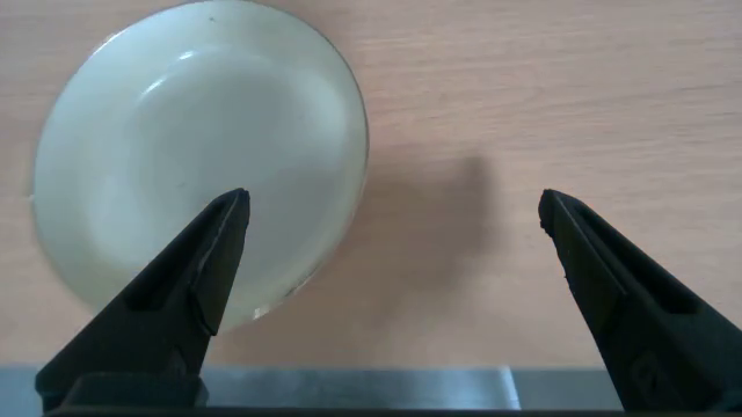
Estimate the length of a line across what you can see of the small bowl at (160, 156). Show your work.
Actual size ≈ 15.6 cm
Opposite edges: (40, 141), (364, 182)
Size in pixels = √((364 - 40)² + (182 - 141)²) = 327 px
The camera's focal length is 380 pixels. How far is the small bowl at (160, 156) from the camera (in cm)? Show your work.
Depth = focal length × actual size / size in pixels = 380 × 15.6 / 327 = 18.1 cm
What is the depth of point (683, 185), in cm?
16.9
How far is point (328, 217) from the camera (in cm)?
17.3
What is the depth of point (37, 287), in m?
0.173
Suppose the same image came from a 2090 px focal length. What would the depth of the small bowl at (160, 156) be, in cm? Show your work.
Depth = focal length × actual size / size in pixels = 2090 × 15.6 / 327 = 99.7 cm
